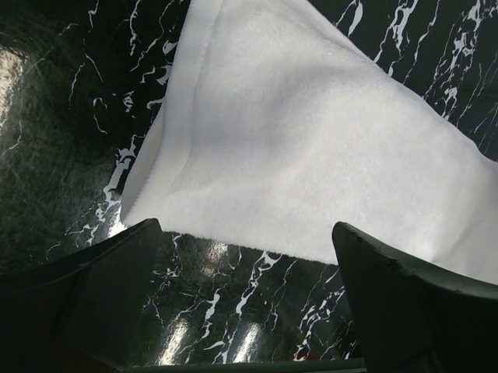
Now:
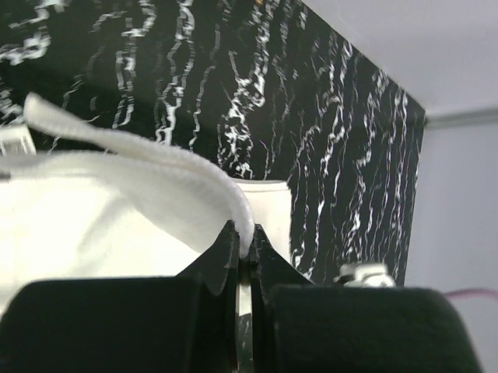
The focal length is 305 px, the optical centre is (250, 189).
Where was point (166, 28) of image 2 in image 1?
out of view
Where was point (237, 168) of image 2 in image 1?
[446, 91]
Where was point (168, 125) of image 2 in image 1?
[409, 5]
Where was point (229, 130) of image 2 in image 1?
[459, 37]
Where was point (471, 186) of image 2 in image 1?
out of view
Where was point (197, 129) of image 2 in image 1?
[432, 22]
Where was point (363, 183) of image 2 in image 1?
out of view
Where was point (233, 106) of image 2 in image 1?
[477, 3]
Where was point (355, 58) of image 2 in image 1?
out of view
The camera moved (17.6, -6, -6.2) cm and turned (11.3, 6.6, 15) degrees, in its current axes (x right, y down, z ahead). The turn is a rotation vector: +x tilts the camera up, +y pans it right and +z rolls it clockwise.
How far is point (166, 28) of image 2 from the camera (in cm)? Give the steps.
Match in image 1: out of view, so can't triangulate
Depth ≈ 38.0 cm
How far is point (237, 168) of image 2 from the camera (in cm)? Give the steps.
Match in image 1: (446, 91)
Lens distortion: small
Corrected for the turn = (446, 91) rotated by (-11.3, -6.6, -15) degrees = (371, 120)
Shift in x = 371 - 237 = 134 px
Pixels from centre = 371 - 250 = 121 px
Depth = (focal length · move right - pixels from centre · move ahead) / shift = (305 · 17.6 - 121 · (-6.2)) / 134 = (5368 - (-750.2)) / 134 = 6118.2 / 134 = 45.7 cm
